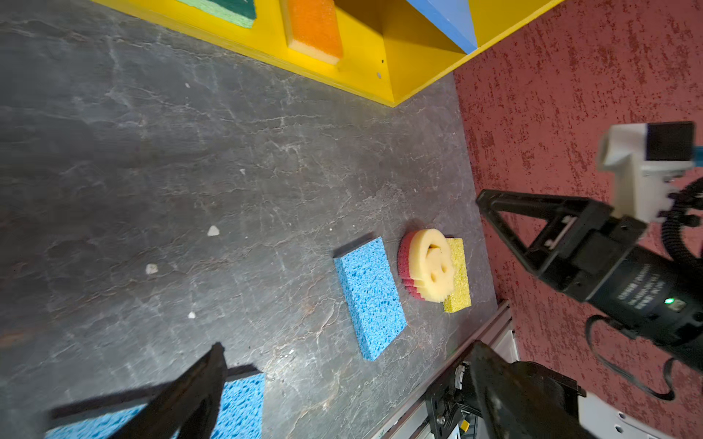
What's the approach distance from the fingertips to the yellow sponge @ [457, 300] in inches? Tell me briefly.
10.6 in or so.
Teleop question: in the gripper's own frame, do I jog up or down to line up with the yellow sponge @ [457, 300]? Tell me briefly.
Shift down.
